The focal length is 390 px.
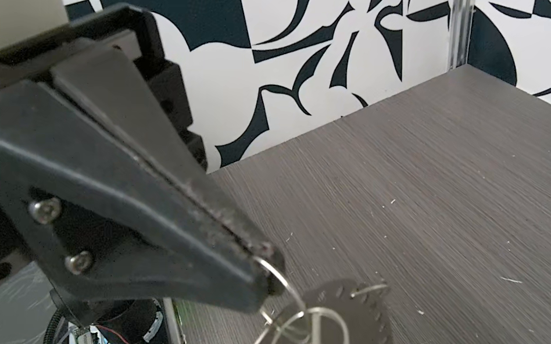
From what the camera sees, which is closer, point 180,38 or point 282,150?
point 180,38

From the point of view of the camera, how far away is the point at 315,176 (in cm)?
65.5

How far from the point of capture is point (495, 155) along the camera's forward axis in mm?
604

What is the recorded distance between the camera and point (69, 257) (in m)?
0.122

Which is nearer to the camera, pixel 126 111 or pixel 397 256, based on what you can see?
pixel 126 111

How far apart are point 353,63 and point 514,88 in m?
0.325

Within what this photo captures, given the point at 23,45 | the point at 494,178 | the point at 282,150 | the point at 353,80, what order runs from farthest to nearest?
the point at 353,80 > the point at 282,150 > the point at 494,178 > the point at 23,45

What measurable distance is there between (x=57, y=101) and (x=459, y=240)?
1.647 ft

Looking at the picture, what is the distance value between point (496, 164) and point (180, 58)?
54.2 centimetres

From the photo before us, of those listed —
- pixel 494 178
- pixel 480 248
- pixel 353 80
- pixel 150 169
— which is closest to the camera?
pixel 150 169

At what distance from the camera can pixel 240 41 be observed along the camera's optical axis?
701 mm

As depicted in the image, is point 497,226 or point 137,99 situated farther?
point 497,226

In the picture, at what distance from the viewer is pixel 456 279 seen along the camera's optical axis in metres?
0.454

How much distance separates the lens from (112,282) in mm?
123

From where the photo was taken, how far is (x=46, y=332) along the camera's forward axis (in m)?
0.507

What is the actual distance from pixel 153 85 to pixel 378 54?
0.747 m

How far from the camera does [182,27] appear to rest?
653 millimetres

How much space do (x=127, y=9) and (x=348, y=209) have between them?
0.474 m

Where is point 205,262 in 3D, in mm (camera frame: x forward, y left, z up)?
(94, 16, -20)

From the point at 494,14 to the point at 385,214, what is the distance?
0.509 metres

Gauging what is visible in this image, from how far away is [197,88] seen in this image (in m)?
0.713

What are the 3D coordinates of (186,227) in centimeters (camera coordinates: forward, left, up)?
(9.4, 2.0, -1.2)

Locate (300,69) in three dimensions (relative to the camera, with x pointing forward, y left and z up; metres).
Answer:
(0.771, -0.051, 0.188)
